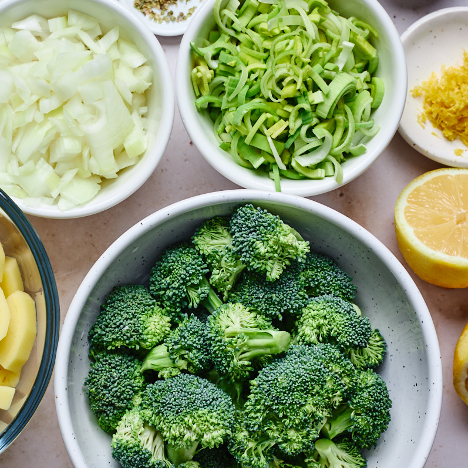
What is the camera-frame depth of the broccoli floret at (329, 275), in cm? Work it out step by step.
Edges: (299, 279), (351, 279)
Actual size across the view ≈ 2.6 cm
Size in the image = 351 − 299 = 52 px
Focal length ≈ 1300 px
Distance = focal length × actual size / size in the image = 1300 × 2.6 / 52 = 65.0 cm
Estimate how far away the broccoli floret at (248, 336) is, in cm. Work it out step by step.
Edges: (207, 340), (290, 340)
Actual size across the view ≈ 4.0 cm
Size in the image = 290 − 207 = 83 px
Distance = focal length × actual size / size in the image = 1300 × 4.0 / 83 = 62.7 cm
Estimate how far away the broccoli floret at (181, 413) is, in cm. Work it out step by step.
Edges: (140, 413), (234, 413)
Actual size across the view ≈ 4.5 cm
Size in the image = 234 − 140 = 94 px
Distance = focal length × actual size / size in the image = 1300 × 4.5 / 94 = 62.2 cm
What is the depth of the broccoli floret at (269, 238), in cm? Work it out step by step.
Edges: (237, 208), (303, 261)
Actual size across the view ≈ 4.1 cm
Size in the image = √((303 − 237)² + (261 − 208)²) = 85 px
Distance = focal length × actual size / size in the image = 1300 × 4.1 / 85 = 62.7 cm
